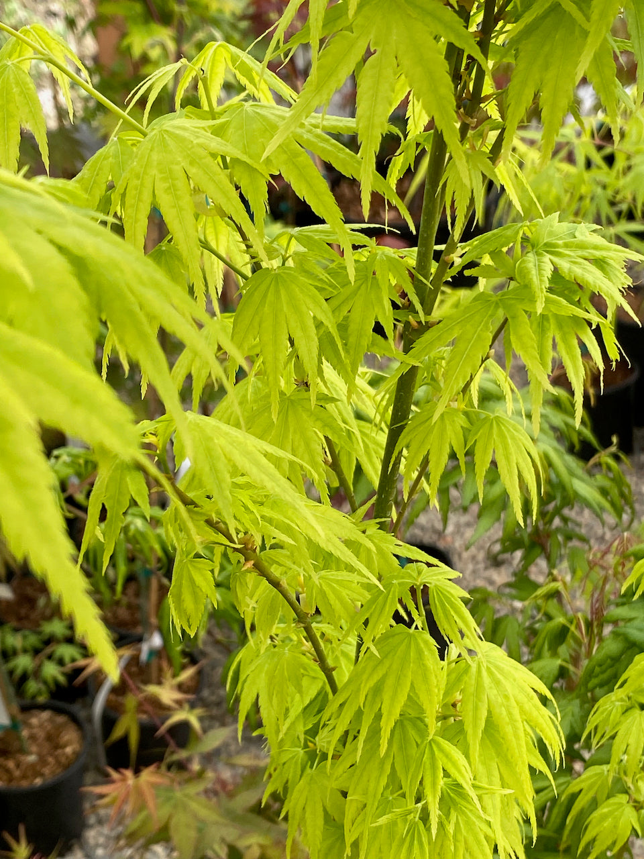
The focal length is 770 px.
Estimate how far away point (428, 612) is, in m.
1.623
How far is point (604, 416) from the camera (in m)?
2.084
